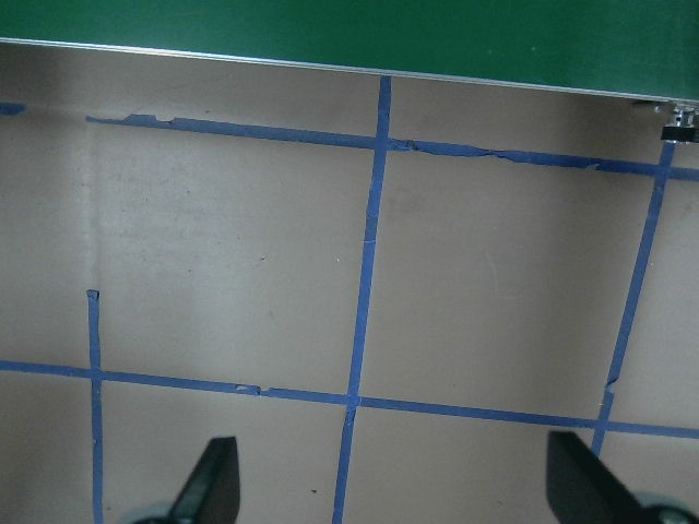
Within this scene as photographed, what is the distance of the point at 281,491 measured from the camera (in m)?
0.51

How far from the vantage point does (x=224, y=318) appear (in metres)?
0.47

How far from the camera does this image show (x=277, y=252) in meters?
0.45

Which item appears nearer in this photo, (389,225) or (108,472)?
(389,225)

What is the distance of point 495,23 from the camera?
0.34 meters

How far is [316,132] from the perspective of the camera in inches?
16.82

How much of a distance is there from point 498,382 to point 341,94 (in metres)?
0.30

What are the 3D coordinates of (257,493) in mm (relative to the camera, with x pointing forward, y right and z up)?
(512, -98, -236)

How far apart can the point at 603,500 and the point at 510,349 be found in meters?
0.37

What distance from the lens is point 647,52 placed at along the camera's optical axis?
340mm

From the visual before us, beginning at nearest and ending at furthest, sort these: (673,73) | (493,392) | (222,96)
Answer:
(673,73) < (222,96) < (493,392)

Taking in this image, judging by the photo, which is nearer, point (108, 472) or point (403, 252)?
point (403, 252)

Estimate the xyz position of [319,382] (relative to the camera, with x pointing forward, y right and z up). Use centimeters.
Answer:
(48.1, -3.3, -11.6)

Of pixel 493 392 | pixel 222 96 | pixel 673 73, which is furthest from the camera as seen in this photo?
pixel 493 392

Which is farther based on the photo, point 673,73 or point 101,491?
point 101,491

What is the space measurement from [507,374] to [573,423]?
0.274ft

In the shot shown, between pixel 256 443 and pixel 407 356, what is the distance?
0.17 m

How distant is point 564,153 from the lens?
426mm

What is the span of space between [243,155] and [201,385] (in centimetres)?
22.3

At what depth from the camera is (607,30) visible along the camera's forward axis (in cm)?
33.8

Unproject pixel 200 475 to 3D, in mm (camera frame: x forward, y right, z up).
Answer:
(122, -37, -52)

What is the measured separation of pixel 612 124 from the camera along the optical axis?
0.42m

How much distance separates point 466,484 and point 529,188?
296mm
